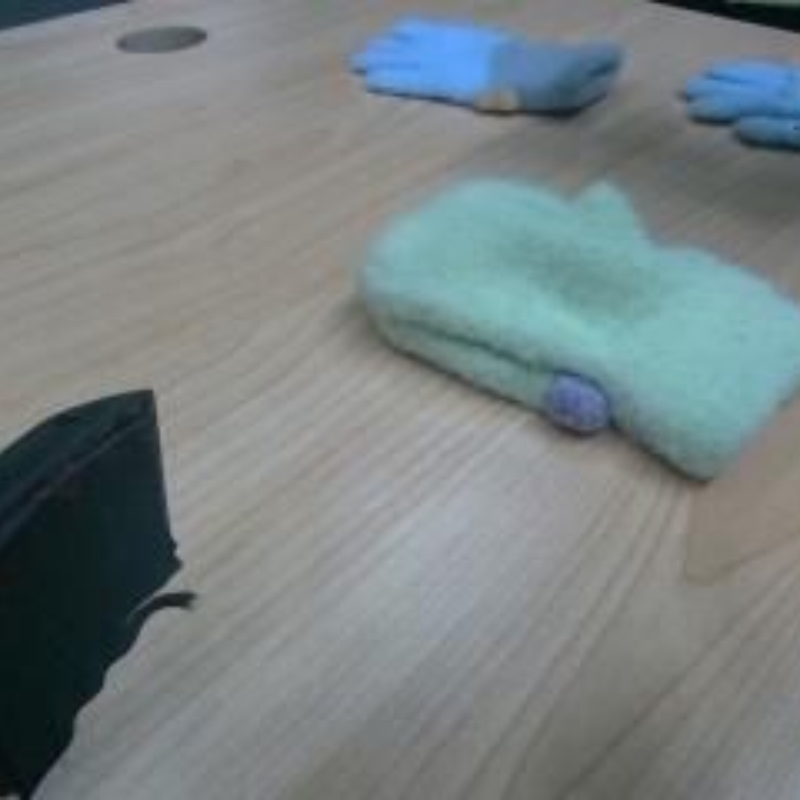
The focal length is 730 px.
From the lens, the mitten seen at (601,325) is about 18cm away.
